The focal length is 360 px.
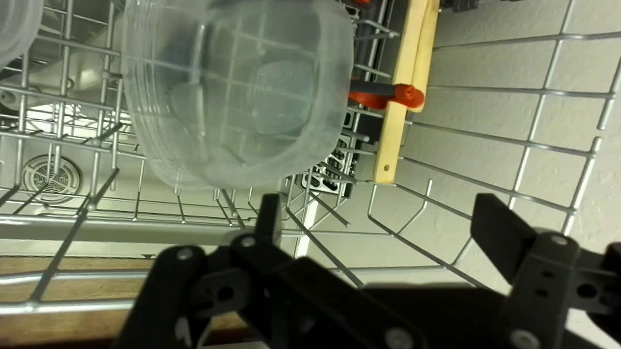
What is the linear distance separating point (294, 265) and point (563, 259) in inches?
3.16

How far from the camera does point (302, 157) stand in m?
0.279

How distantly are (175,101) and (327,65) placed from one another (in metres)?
0.108

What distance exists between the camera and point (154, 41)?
222 millimetres

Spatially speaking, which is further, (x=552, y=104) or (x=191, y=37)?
(x=552, y=104)

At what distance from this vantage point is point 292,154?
27.2cm

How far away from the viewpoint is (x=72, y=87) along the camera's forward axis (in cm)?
28.8

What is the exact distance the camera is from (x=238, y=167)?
0.257 meters

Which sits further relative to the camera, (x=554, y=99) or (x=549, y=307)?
(x=554, y=99)

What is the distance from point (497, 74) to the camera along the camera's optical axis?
45.1cm

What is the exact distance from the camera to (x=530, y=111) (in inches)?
16.29

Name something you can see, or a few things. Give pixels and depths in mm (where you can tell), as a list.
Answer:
- wooden utensil (389, 146): 374 mm
- clear plastic container (242, 97)

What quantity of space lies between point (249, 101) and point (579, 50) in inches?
14.19

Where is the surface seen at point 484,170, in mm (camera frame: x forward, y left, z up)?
(453, -219, 6)

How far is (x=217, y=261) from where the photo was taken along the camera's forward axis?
0.114m

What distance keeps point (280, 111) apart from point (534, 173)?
0.315 metres

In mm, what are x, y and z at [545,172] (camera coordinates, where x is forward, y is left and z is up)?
(394, -257, 3)

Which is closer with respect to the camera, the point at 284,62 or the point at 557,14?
the point at 284,62
